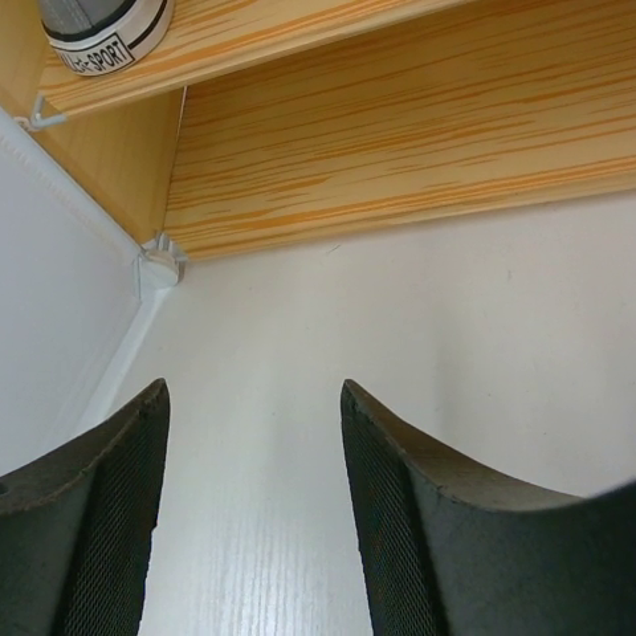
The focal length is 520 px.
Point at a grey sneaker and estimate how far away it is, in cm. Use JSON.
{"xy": [98, 36], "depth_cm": 25.0}
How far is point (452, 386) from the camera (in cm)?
28.7
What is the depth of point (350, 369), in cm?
31.3
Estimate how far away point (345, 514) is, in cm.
27.9
